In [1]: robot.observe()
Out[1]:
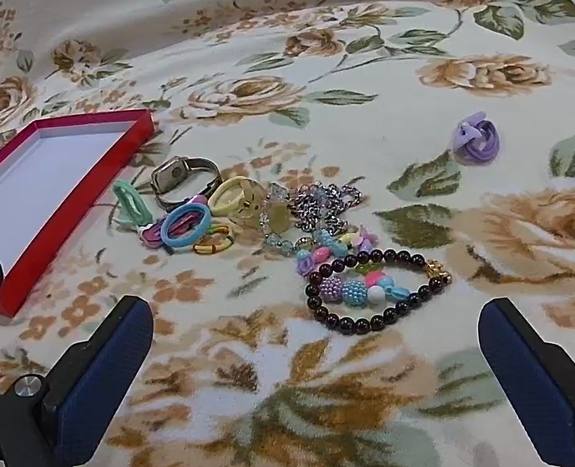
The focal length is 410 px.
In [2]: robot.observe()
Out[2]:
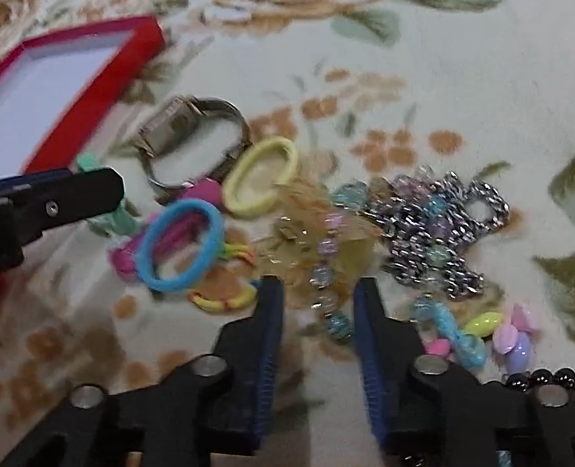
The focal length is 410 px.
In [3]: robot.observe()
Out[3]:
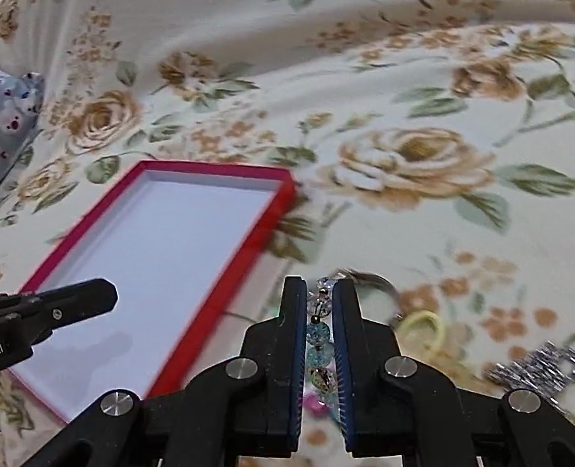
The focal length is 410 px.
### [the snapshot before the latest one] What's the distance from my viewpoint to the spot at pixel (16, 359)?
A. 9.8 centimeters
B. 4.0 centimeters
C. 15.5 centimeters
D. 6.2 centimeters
C

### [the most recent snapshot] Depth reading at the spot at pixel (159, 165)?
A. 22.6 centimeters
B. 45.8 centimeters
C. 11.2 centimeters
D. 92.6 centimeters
B

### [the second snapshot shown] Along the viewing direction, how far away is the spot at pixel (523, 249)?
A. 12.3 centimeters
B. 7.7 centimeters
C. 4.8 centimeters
A

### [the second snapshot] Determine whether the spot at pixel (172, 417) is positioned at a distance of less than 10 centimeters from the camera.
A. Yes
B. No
A

